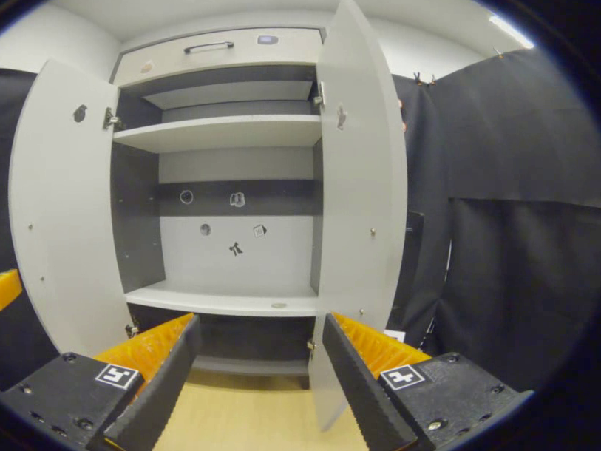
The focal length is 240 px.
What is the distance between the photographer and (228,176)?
0.445m

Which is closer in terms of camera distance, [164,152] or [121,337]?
[121,337]

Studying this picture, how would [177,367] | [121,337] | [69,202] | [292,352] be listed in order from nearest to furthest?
[177,367] < [69,202] < [121,337] < [292,352]

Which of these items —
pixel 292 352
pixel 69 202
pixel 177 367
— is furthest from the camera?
pixel 292 352

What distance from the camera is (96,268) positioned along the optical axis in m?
0.253

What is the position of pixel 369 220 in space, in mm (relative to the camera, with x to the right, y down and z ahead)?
(45, -3, 148)

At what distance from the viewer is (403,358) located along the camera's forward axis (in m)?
0.082

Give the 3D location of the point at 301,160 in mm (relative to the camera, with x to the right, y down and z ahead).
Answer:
(6, -145, 448)

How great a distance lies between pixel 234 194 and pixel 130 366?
419mm

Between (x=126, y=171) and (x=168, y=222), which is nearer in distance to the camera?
(x=126, y=171)

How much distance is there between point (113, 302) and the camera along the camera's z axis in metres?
0.282

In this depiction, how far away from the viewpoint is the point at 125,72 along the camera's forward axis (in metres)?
0.240

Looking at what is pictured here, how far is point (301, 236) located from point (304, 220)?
0.036m

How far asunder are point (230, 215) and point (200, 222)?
67 millimetres

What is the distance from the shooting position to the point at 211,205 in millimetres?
453

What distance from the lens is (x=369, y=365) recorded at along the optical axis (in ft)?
0.273

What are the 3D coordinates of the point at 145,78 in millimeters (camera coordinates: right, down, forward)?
(-234, -278, 248)

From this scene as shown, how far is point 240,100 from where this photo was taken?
395 mm

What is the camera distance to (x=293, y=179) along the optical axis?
45.4cm

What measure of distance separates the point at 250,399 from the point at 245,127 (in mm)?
558

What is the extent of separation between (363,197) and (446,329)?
609 mm

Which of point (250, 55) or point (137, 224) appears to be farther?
point (137, 224)

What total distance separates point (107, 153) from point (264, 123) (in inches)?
10.14
